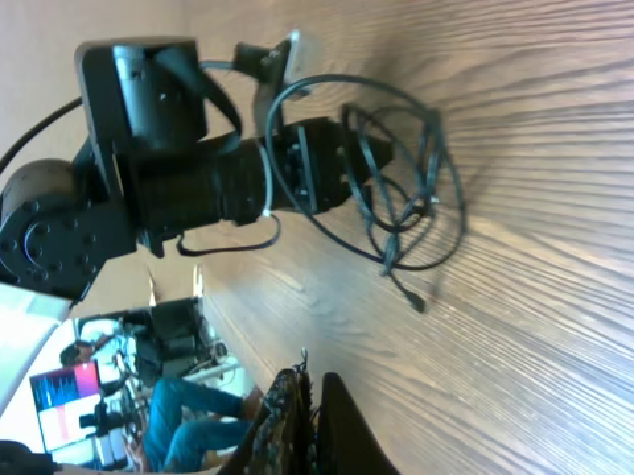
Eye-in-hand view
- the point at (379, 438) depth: 48 cm
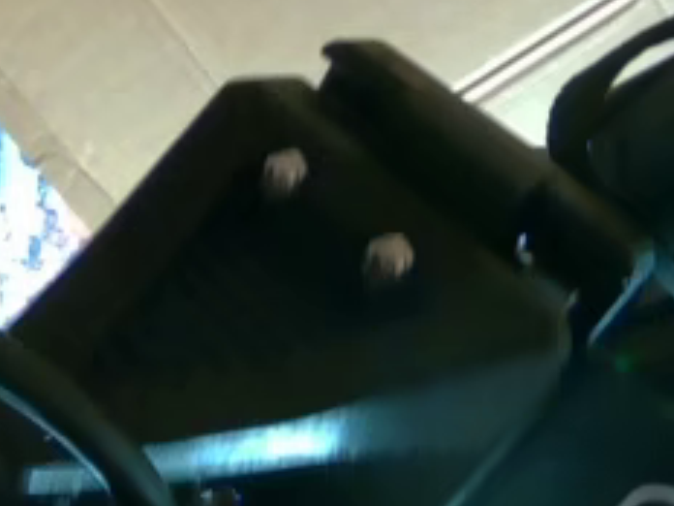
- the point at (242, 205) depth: 14 cm
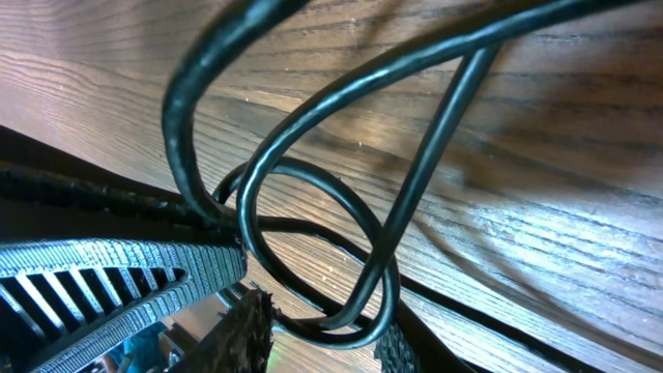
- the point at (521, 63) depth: 8 cm
